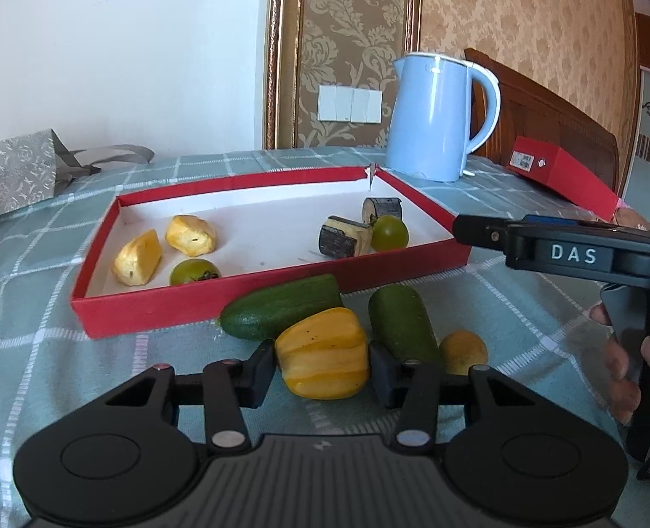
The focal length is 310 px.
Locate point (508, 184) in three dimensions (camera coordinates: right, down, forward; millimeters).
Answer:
(405, -177, 594)

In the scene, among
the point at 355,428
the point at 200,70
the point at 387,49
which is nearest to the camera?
the point at 355,428

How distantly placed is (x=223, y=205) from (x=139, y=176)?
250 millimetres

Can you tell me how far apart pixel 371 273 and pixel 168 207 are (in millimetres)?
236

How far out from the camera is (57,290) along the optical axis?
0.642 feet

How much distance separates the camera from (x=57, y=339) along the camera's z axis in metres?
0.15

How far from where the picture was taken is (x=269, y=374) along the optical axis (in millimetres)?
123

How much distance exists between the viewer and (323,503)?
4.2 centimetres

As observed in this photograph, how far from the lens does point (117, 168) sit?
528mm

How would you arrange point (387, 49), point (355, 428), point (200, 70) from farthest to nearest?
point (387, 49), point (200, 70), point (355, 428)

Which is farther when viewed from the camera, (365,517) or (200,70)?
(200,70)

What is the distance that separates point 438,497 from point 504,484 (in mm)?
13

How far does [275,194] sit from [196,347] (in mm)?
229

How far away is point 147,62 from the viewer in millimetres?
551

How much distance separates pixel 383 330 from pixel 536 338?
13.5cm

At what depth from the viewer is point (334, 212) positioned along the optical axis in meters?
0.34

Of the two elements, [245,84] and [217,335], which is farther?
[245,84]

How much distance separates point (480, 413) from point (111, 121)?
86.0 cm

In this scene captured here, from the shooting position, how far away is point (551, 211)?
47.9 centimetres

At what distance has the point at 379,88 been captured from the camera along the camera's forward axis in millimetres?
727

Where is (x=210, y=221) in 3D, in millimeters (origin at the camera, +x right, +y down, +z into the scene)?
(-117, -44, 307)

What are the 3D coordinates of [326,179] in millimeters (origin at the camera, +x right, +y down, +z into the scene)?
(1, -105, 382)

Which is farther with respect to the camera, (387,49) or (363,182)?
(387,49)
